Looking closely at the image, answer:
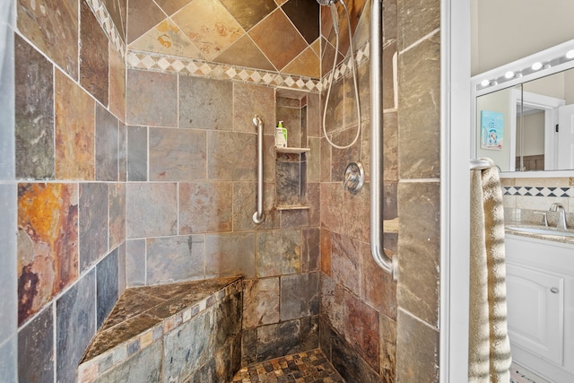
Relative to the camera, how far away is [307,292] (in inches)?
63.0

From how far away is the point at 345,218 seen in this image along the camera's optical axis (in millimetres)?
1369

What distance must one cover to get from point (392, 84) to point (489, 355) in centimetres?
95

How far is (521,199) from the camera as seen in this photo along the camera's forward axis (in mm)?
1665

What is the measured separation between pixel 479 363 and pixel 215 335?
112cm

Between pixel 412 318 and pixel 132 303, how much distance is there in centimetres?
119

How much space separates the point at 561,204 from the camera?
1484 mm

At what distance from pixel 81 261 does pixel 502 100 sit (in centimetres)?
241

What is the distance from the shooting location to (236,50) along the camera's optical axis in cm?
144

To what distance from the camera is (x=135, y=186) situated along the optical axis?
127 centimetres

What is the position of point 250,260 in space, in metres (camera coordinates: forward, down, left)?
(1.48, 0.44, 0.23)

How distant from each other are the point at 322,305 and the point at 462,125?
1492 mm

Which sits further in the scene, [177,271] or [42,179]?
[177,271]

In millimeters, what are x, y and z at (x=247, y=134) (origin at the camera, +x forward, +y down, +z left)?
(1471, -355, 251)

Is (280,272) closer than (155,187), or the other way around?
(155,187)

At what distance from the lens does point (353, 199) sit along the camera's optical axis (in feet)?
4.26

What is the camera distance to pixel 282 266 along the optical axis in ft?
5.08

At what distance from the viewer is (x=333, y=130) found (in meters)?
1.51

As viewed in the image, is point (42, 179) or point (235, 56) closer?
point (42, 179)

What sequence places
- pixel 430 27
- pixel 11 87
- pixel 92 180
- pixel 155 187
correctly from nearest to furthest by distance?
pixel 11 87, pixel 430 27, pixel 92 180, pixel 155 187

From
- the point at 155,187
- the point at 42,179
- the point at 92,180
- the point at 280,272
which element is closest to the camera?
the point at 42,179

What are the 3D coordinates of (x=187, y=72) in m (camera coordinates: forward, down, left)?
(1.35, -0.69, 0.57)

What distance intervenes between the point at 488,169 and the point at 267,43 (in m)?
1.46
